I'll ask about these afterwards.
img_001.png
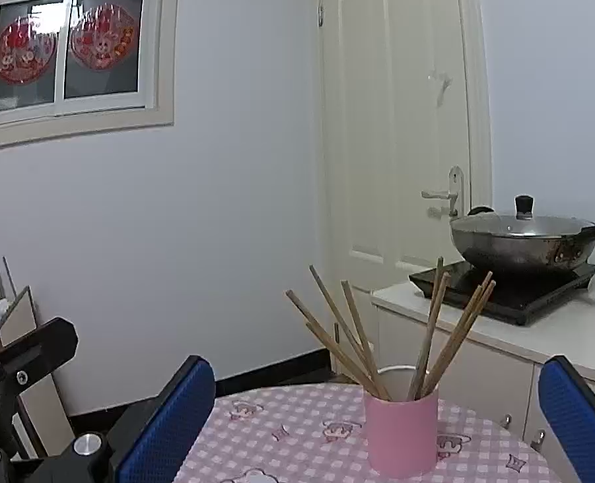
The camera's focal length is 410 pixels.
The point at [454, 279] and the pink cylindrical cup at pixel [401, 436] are 45 cm apart.
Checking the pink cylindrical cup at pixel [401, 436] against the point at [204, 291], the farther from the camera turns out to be the point at [204, 291].
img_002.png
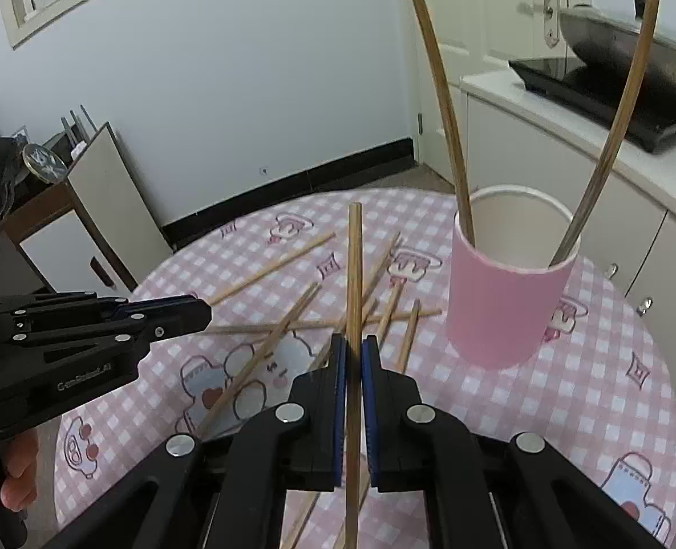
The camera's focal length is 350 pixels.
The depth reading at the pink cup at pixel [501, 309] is 19 cm.
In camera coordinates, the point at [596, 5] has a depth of 48 cm.
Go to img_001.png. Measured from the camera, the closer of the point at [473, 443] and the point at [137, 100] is the point at [473, 443].
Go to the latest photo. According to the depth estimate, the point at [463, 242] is 19 cm from the camera.
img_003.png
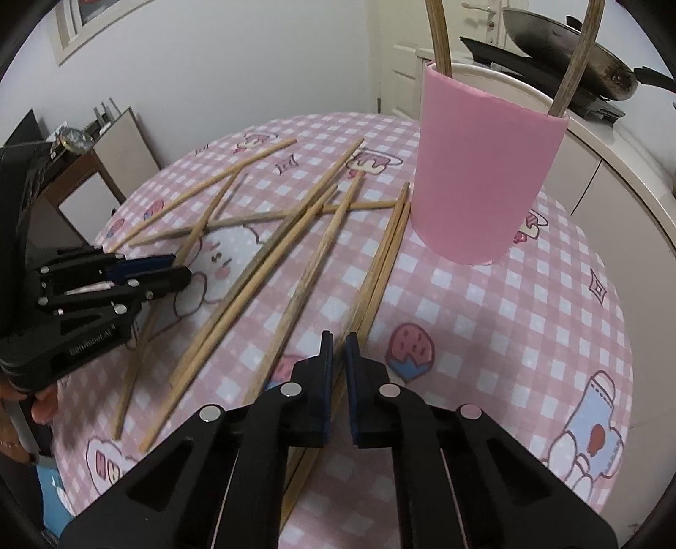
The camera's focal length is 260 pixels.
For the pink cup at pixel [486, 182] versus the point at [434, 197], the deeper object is the point at [434, 197].
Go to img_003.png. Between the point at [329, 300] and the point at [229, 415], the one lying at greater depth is the point at [329, 300].
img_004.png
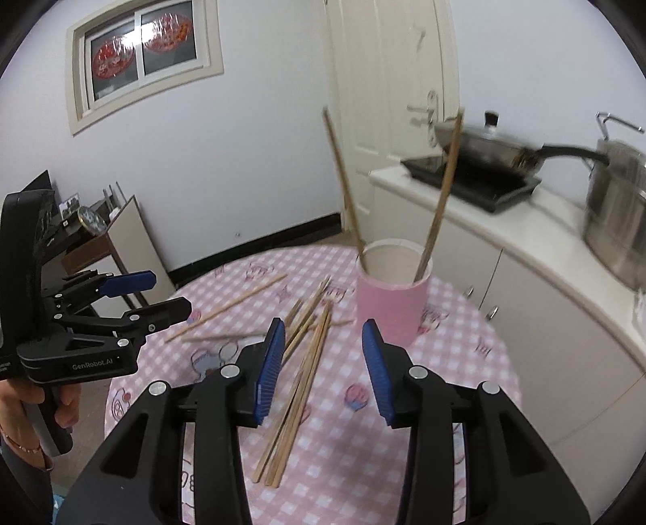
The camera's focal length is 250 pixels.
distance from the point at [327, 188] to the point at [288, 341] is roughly 163 cm
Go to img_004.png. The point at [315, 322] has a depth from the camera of 34 cm.
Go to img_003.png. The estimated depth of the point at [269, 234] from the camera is 19 cm.
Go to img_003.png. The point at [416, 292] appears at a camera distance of 15 cm.
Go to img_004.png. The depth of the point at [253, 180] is 153 cm.
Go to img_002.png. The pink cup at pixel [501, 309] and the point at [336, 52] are 153 cm apart.
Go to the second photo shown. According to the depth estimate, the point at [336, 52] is 135 cm from the camera.
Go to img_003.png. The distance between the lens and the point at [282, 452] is 6 cm.
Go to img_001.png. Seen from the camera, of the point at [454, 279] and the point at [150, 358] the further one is the point at [150, 358].
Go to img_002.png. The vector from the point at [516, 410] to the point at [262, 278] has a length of 26 cm.
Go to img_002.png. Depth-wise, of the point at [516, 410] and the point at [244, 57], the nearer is the point at [516, 410].
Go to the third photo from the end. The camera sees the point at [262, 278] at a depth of 35 cm.
